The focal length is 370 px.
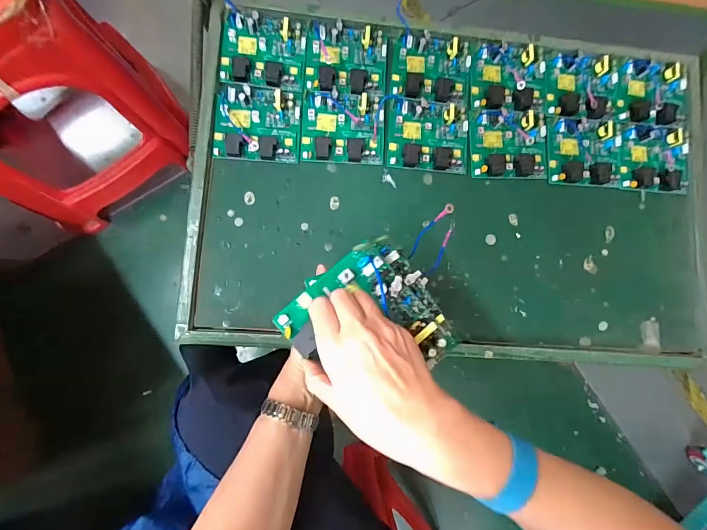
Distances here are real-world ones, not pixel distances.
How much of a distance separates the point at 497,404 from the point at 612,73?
0.742 metres

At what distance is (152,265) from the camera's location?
0.918 meters

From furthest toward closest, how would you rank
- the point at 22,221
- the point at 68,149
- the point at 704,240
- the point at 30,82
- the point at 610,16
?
the point at 22,221 > the point at 68,149 > the point at 610,16 > the point at 704,240 > the point at 30,82

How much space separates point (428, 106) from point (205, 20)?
1.252ft

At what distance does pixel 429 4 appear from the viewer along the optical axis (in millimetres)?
1007

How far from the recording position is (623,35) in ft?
2.607

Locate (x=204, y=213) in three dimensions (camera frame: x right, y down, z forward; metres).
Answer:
(-0.224, -0.078, 0.554)

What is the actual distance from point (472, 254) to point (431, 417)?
392 millimetres

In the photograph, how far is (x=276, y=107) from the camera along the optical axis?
565 mm

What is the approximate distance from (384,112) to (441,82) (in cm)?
11.1

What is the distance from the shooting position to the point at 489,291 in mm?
590

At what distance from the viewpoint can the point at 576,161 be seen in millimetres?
617

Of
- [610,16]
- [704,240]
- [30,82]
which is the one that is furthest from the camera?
[610,16]

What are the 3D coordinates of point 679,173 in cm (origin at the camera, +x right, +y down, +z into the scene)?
(56.7, -15.9, 62.6)

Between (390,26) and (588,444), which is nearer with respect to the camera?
(390,26)

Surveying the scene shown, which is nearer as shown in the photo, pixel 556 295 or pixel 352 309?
pixel 352 309

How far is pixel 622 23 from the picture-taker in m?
0.783

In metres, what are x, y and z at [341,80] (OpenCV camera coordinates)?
(-0.019, -0.302, 0.591)

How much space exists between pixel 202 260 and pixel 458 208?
40.7cm

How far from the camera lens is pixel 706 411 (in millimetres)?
960

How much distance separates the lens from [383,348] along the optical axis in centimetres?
25.5

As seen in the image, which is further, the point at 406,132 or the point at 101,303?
the point at 101,303

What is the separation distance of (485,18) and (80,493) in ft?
4.857
